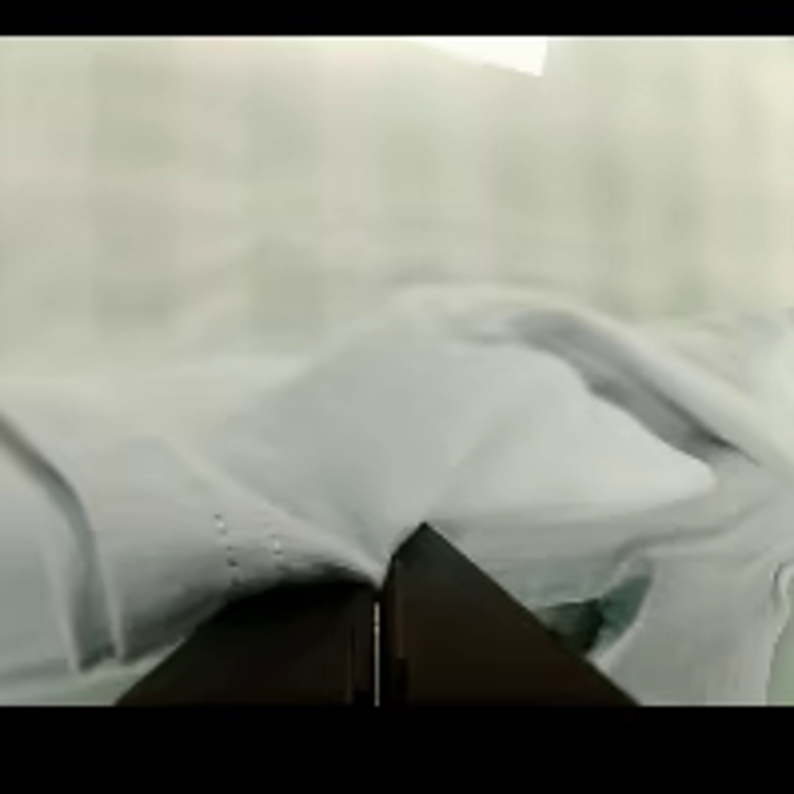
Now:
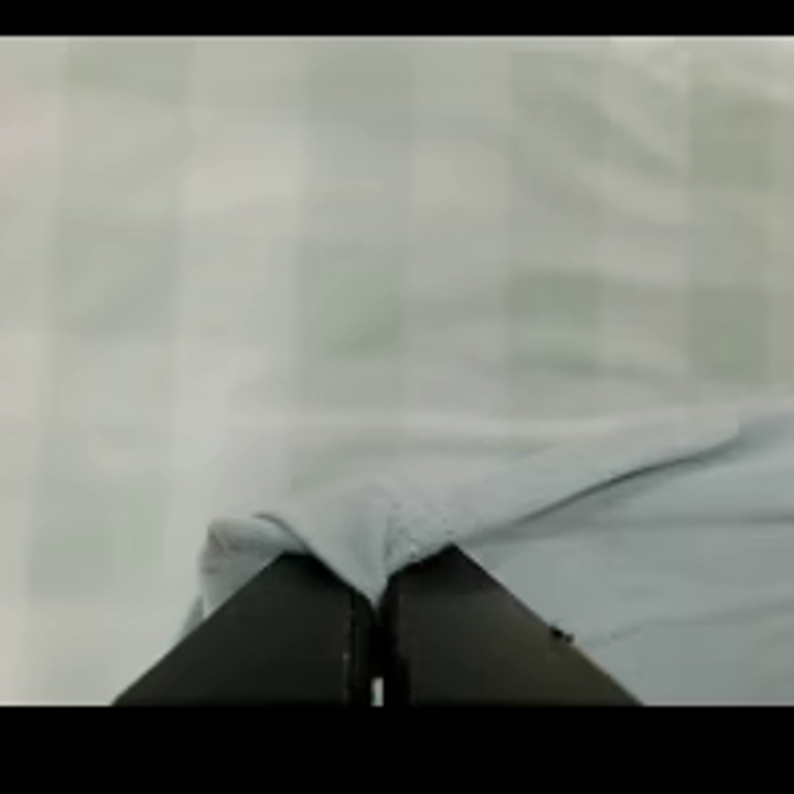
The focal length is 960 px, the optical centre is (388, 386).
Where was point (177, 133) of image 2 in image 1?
out of view
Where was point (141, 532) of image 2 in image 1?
out of view
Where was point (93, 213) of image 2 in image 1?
out of view
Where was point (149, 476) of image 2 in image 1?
out of view
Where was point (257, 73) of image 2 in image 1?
out of view
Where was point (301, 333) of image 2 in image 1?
out of view
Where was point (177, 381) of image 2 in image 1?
out of view
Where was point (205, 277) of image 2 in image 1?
out of view
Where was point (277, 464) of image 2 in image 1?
out of view
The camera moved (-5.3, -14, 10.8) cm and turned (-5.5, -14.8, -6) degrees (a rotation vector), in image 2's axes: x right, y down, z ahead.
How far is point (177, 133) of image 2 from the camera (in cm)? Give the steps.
Same point in image 1: out of view, so can't triangulate
Depth ≈ 30.7 cm
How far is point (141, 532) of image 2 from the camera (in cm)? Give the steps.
Same point in image 1: out of view, so can't triangulate
Depth ≈ 29.5 cm
